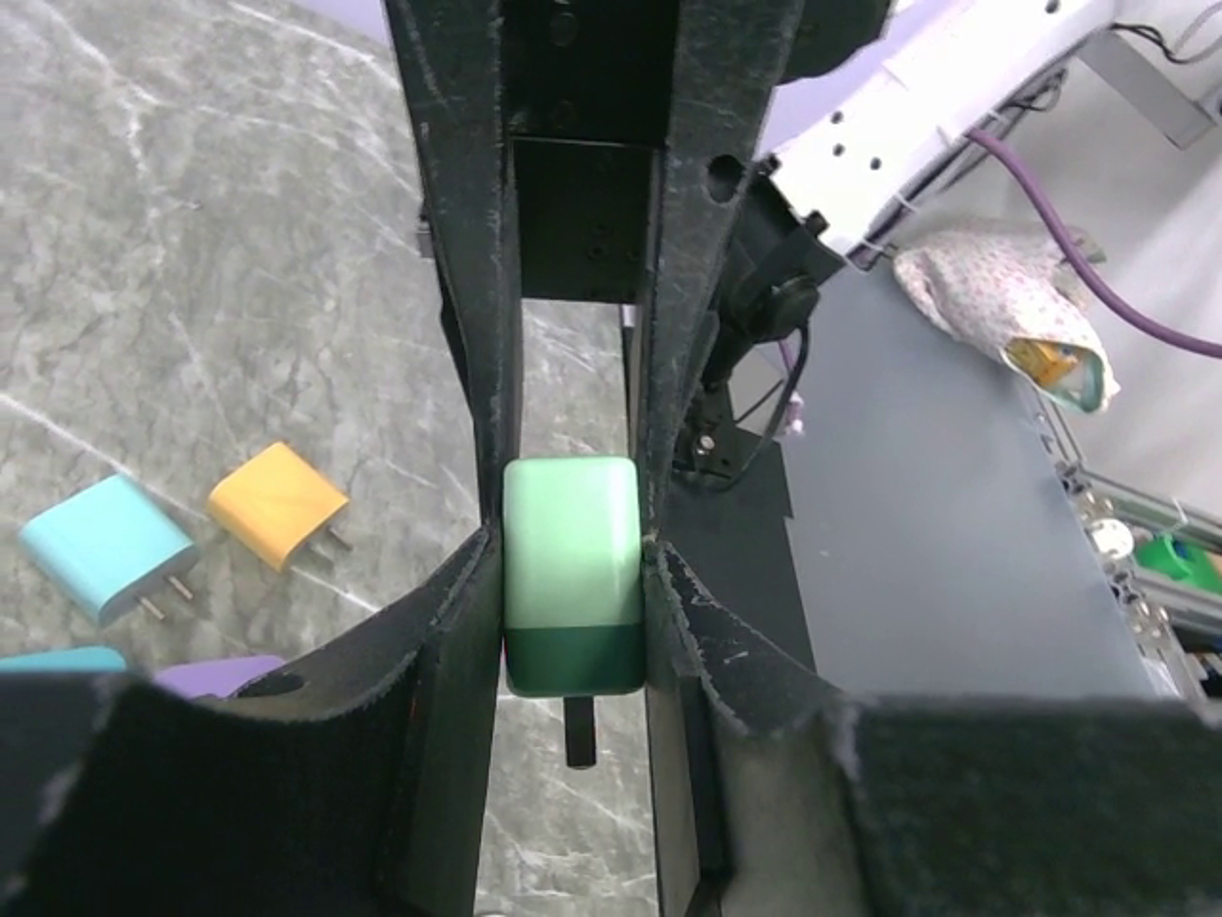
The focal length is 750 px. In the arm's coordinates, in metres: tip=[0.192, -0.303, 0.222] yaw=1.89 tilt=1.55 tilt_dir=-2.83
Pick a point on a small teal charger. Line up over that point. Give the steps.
Small teal charger: at (104, 543)
Spot straight below the gripper: (365, 797)
Error right in the image: about -0.119 m
Error up in the image: about 0.068 m
Image right, in the arm's axes = (cos(yaw), sin(yaw)) = (cos(1.89), sin(1.89)) = (-0.314, 0.949)
Image up, in the arm's axes = (-sin(yaw), cos(yaw)) = (-0.949, -0.314)
Move = error right * image right + error up * image up = -0.119 * (-0.314, 0.949) + 0.068 * (-0.949, -0.314) = (-0.027, -0.134) m
Goal = tip + move = (0.192, -0.303) + (-0.027, -0.134) = (0.165, -0.437) m
Distance to move = sqrt((-0.027)^2 + (-0.134)^2) = 0.137 m
Lined up before the move (within 0.02 m)? 0.137 >= 0.02, so no
